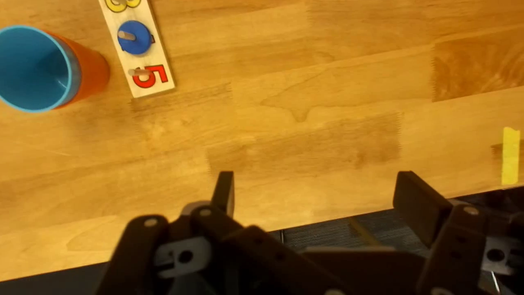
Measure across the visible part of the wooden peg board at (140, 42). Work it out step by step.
True span ≈ 5.6 cm
Edge pixels: (116, 51), (159, 36)
Apparent span = √((159 - 116)² + (51 - 36)²) = 46 px
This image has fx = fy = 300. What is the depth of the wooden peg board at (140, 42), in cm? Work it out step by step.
Distance = focal length × true span / apparent span = 300 × 5.6 / 46 = 36.5 cm
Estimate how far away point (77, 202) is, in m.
0.42
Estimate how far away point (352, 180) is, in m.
0.43
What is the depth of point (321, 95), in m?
0.40
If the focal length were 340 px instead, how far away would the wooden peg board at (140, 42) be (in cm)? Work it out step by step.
Distance = focal length × true span / apparent span = 340 × 5.6 / 46 = 41.4 cm
